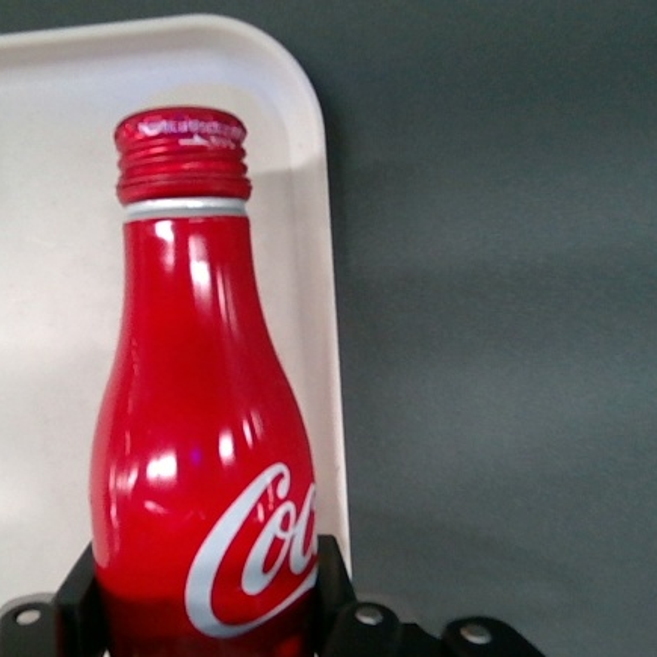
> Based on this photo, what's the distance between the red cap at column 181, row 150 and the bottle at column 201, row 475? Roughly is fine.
approx 6 cm
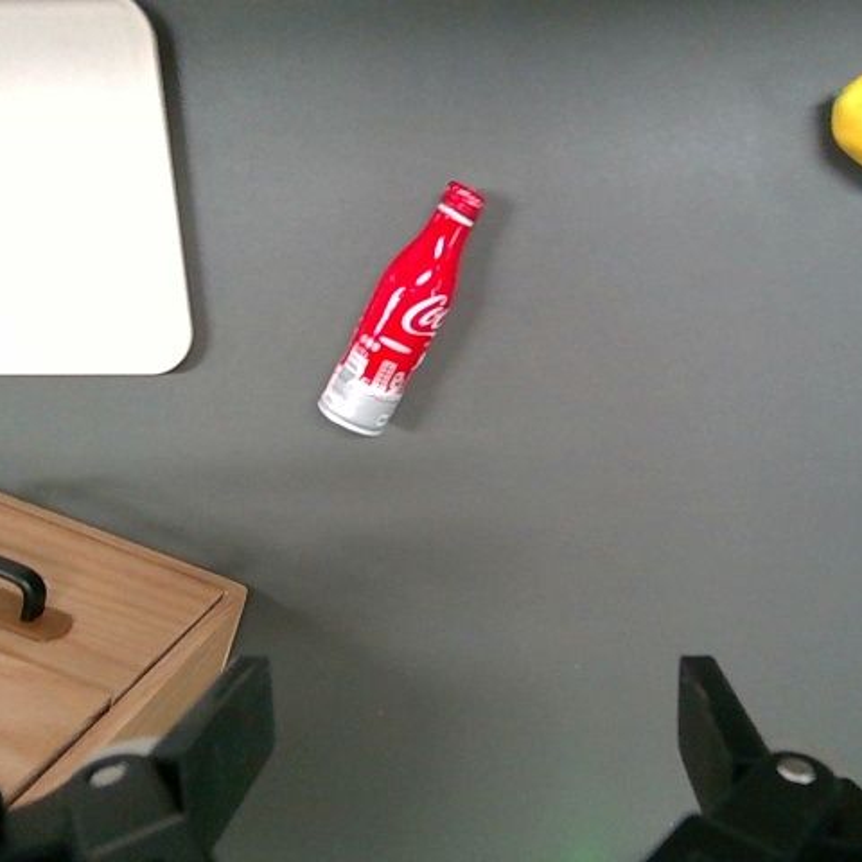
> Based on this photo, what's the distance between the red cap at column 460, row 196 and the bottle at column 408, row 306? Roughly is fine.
approx 8 cm
